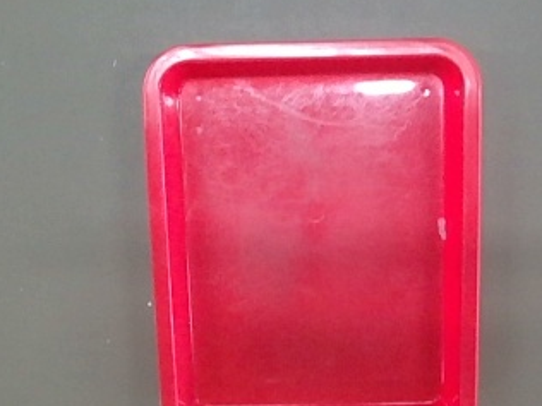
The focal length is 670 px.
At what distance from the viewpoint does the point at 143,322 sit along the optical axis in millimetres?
585

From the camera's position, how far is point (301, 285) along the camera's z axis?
57.0 centimetres

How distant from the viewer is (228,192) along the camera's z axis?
56.5 cm

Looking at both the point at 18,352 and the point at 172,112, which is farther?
the point at 18,352

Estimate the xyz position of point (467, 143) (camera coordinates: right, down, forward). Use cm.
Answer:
(15.9, -4.8, 52.9)

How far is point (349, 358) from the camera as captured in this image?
0.575 meters

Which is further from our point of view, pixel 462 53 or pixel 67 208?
pixel 67 208

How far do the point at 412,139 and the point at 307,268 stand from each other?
0.459ft

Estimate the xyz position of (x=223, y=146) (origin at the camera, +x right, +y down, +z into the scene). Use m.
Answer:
(-0.039, -0.047, 0.561)

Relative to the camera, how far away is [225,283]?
575 mm

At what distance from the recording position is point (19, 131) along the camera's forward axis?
0.573 metres

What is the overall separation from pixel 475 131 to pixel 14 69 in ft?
1.256

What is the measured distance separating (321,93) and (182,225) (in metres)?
0.161

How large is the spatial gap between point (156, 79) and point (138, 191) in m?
0.099

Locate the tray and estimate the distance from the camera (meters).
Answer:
(319, 240), 0.564 meters

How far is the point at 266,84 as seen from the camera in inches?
21.74

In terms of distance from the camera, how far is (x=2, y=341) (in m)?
0.596

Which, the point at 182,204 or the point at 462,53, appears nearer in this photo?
the point at 462,53
